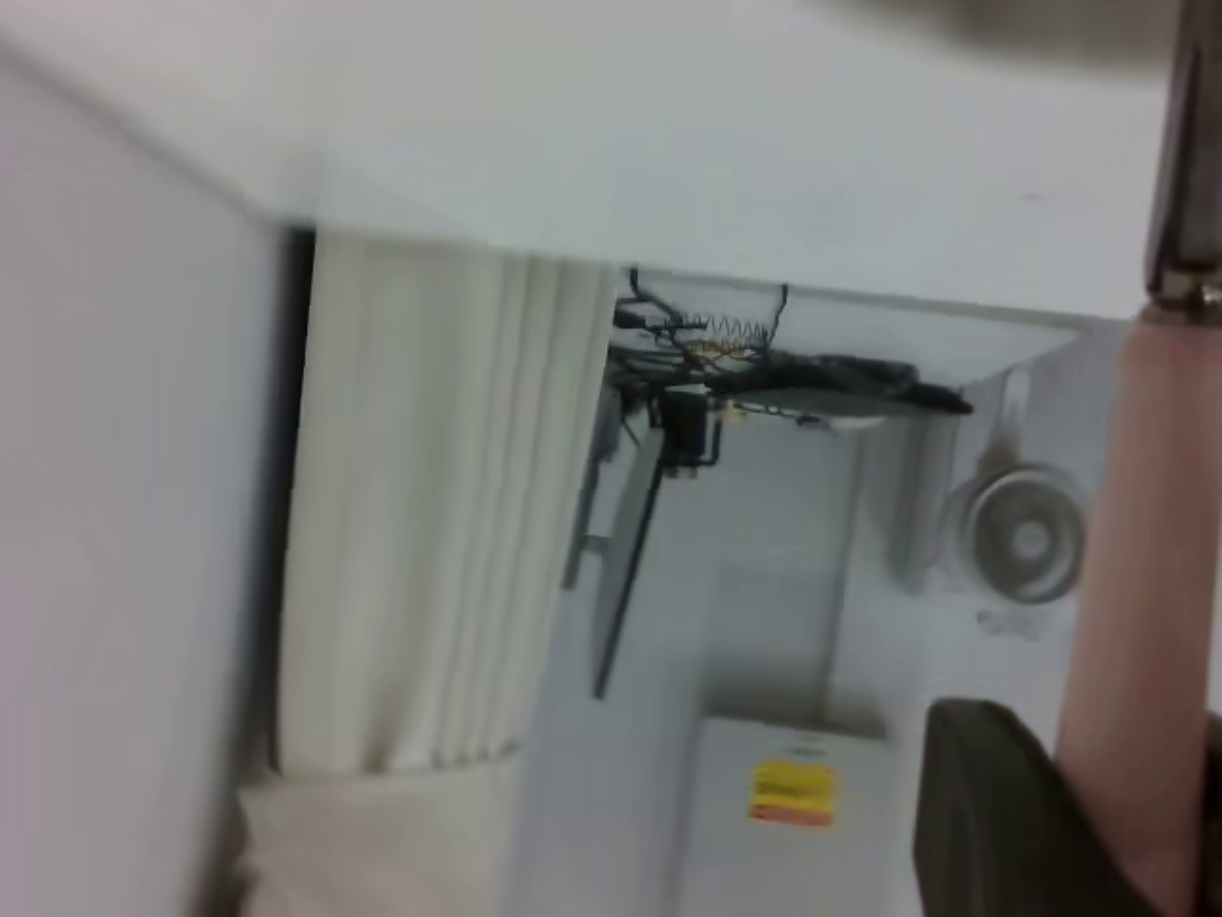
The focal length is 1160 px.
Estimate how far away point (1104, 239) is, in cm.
46.0
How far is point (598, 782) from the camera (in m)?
2.284
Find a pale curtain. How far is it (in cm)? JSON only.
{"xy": [440, 516], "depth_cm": 66.5}
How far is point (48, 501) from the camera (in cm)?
45.2
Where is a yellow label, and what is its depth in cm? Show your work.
Position in the image: (787, 795)
Edge pixels: (751, 790), (835, 796)
Span in the image = √((835 − 751)² + (796 − 790)²) = 84 px
True span ≈ 15.9 cm
Depth = focal length × true span ÷ span in the image = 1160 × 15.9 ÷ 84 = 219.6 cm
